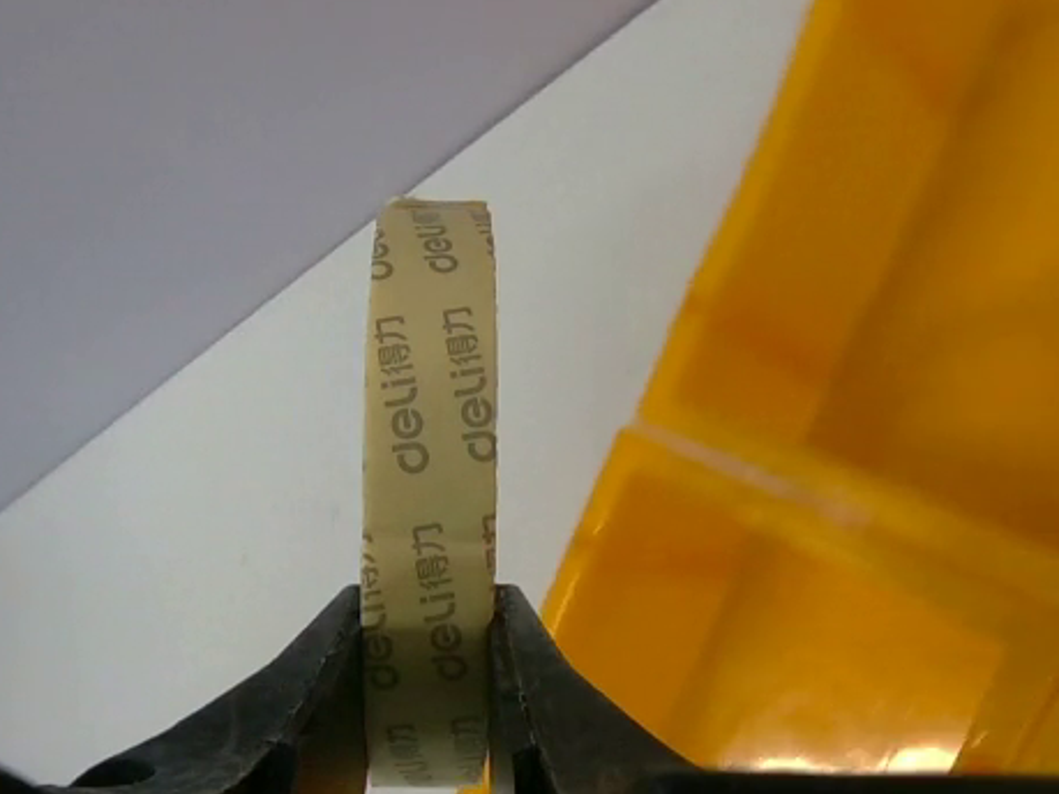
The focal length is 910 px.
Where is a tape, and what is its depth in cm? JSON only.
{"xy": [427, 578], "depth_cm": 12.4}
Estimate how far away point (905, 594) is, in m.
0.192
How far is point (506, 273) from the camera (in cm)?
40.3
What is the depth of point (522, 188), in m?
0.405
